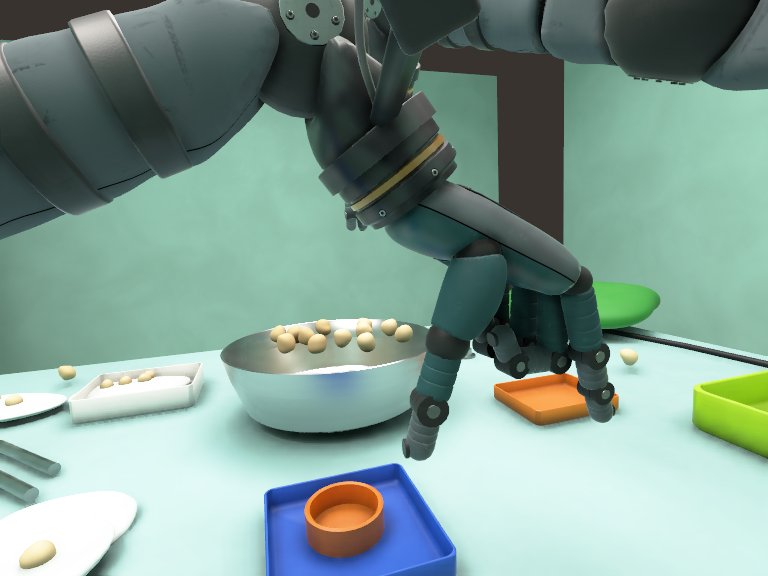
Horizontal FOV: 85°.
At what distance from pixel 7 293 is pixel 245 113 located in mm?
3023

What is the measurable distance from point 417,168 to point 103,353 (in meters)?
2.96

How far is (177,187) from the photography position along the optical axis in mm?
2569

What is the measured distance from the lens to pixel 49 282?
2425mm

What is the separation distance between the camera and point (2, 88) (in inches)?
5.32

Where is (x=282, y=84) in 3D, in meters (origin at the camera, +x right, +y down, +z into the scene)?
(-0.043, -0.087, 0.178)

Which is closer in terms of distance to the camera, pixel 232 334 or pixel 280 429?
pixel 280 429

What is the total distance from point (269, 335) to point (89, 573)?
0.50m

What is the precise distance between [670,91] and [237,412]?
7.605ft

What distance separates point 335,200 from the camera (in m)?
2.86

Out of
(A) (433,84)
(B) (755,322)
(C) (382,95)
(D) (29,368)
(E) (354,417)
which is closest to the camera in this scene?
(C) (382,95)

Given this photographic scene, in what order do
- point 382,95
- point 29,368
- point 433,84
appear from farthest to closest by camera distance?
point 433,84, point 29,368, point 382,95

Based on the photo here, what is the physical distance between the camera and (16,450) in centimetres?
60.4

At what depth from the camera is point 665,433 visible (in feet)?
1.96

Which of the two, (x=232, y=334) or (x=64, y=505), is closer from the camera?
(x=64, y=505)

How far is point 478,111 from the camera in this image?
3099 mm

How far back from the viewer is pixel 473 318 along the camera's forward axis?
195mm

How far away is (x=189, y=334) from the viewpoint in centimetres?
267.3

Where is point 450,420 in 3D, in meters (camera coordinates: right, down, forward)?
(0.107, 0.214, 0.672)

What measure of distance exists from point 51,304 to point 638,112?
11.195ft

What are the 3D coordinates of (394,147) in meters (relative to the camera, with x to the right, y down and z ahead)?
(0.005, -0.061, 0.179)

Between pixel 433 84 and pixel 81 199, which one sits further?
pixel 433 84

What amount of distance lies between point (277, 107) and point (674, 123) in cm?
235.5
